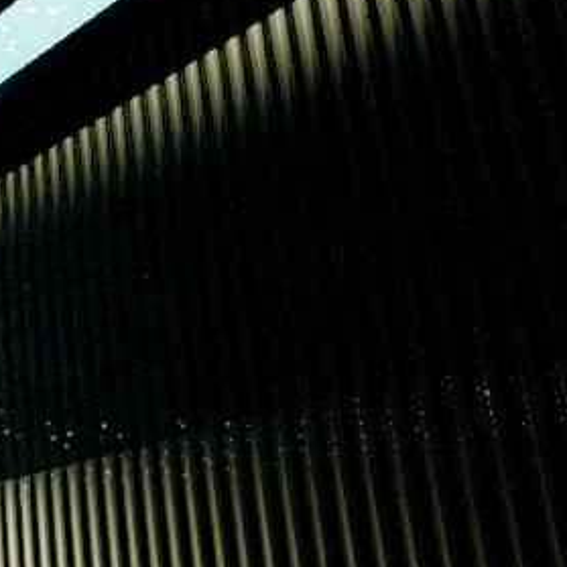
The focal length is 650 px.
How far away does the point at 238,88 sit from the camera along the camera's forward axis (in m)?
2.11

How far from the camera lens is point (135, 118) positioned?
7.70 feet

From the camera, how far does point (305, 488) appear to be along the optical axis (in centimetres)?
166

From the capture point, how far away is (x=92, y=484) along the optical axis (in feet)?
6.86

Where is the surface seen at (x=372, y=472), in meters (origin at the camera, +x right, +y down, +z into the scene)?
(0.23, 0.48, 1.56)

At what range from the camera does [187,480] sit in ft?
6.16

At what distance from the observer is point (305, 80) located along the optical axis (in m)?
1.97

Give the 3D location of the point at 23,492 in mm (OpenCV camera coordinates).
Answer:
(-910, 750, 2267)

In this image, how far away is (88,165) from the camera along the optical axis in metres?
2.43

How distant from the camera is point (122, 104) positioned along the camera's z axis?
7.87 feet

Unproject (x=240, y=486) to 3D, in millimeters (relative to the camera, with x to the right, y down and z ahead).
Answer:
(-116, 579, 1771)

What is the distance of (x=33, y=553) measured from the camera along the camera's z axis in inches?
85.6
